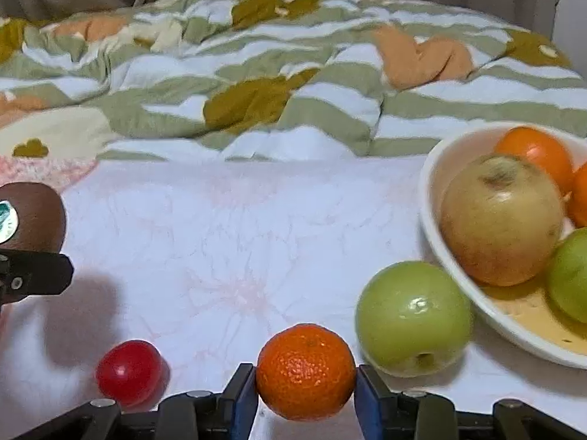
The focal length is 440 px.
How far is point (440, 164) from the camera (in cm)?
26.4
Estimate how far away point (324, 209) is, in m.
0.28
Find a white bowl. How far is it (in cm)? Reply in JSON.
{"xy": [462, 147], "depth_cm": 27.7}
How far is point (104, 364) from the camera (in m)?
0.19
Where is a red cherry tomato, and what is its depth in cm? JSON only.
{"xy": [130, 369], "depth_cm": 19.2}
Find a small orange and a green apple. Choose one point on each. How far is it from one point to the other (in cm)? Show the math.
Small orange: pixel (304, 366), depth ≈ 13.0 cm
Green apple: pixel (413, 313), depth ≈ 18.3 cm
Gap across the image ≈ 4.8 cm
Depth gap = 18.3 - 13.0 = 5.3 cm
Total distance = √(gap across the image² + depth gap²) = √(4.8² + 5.3²) = 7.2 cm
